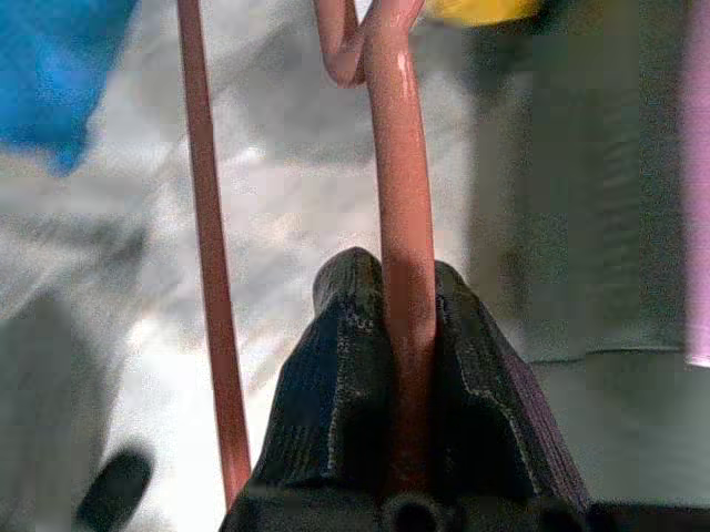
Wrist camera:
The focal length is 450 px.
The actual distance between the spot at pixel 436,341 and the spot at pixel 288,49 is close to 94.3 cm.
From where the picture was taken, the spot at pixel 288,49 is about 89.5 cm away.
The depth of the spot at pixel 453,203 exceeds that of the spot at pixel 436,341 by 82.0 cm.
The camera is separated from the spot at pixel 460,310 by 7.3 cm.
